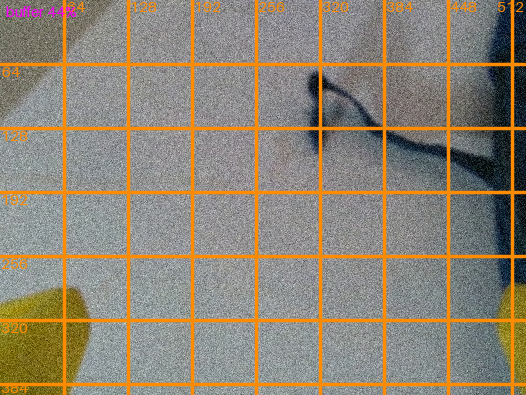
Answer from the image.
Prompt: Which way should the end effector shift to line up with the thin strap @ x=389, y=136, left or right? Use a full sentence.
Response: With respect to the fingers, the thin strap @ x=389, y=136 is located on the right.

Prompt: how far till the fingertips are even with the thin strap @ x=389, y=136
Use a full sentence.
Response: Along the gripper's pointing direction, the thin strap @ x=389, y=136 lies ahead of the fingertips by 129 mm.

